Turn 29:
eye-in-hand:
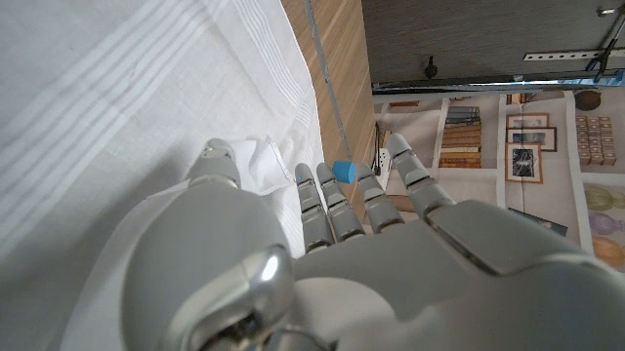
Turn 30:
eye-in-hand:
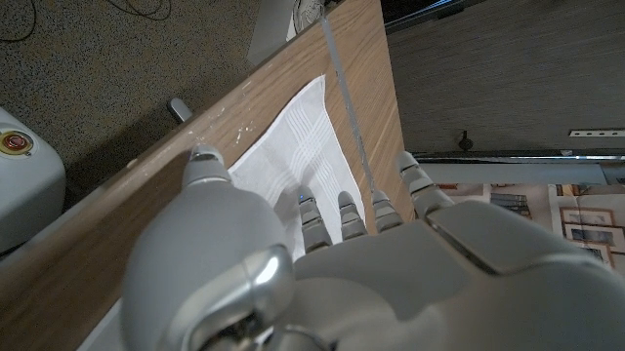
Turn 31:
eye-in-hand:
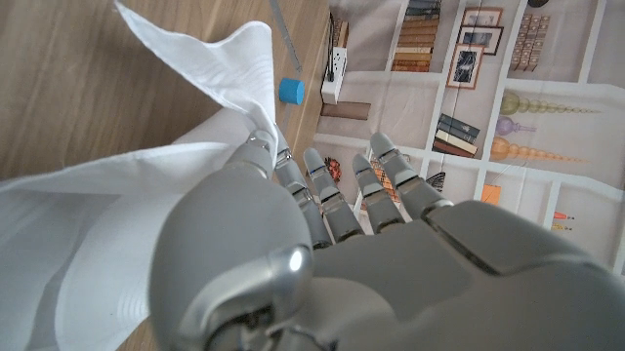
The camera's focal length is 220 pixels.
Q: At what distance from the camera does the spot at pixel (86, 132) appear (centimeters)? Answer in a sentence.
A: That's 13.9 centimeters.
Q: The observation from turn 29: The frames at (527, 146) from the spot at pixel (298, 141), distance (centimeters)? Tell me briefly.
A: Roughly 68.2 centimeters.
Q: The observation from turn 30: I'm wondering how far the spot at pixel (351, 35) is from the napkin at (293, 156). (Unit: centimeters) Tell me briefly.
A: Roughly 21.1 centimeters in a straight line.
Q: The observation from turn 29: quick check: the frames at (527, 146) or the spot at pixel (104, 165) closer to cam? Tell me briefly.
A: The spot at pixel (104, 165), I think.
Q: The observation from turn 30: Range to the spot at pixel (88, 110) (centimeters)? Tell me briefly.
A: About 63.6 centimeters from the camera.
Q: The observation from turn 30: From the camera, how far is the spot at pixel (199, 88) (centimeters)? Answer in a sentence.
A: It's roughly 88.8 centimeters from the lens.
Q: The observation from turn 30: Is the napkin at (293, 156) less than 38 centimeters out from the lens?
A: Yes.
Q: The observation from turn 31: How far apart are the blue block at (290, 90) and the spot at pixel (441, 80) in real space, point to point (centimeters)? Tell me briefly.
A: Around 48.4 centimeters, point to point.
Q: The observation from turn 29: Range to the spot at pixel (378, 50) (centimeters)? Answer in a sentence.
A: The spot at pixel (378, 50) sits about 169.7 centimeters away.
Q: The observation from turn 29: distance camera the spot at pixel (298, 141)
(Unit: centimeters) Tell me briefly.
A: Roughly 29.6 centimeters.
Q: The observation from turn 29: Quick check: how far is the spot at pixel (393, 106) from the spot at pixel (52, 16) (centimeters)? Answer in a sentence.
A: The distance is about 87.1 centimeters.
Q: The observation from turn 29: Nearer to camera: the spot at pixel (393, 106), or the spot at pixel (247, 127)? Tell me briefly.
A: Should be the spot at pixel (247, 127).
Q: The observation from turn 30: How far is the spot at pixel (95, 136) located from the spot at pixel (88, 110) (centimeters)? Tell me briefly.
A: Around 7.0 centimeters.
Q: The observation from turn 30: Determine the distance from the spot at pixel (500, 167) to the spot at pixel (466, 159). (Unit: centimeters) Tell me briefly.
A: approx 22.3 centimeters
